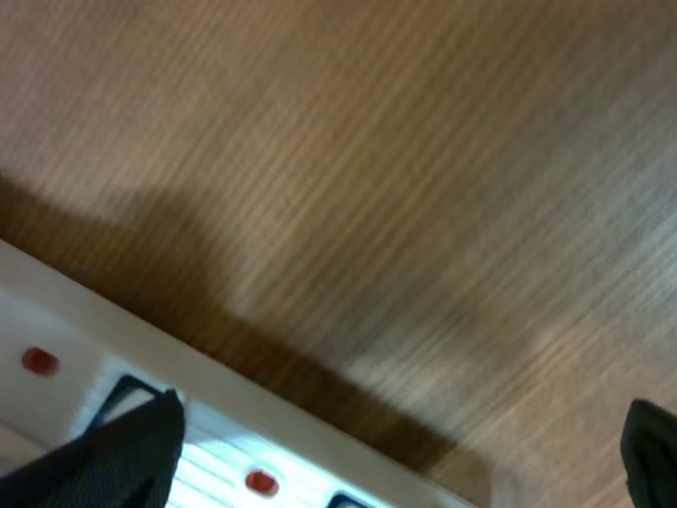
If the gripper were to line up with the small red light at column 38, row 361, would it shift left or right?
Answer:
Left.
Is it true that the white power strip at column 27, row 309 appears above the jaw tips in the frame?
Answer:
Yes.
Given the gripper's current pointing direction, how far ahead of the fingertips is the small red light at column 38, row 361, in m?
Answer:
I'd say 0.009 m.
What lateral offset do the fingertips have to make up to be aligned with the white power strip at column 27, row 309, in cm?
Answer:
Something like 8.2 cm left.
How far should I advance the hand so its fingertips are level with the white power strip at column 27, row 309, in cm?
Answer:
Approx. 1.2 cm.
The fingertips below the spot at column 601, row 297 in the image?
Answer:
Yes.
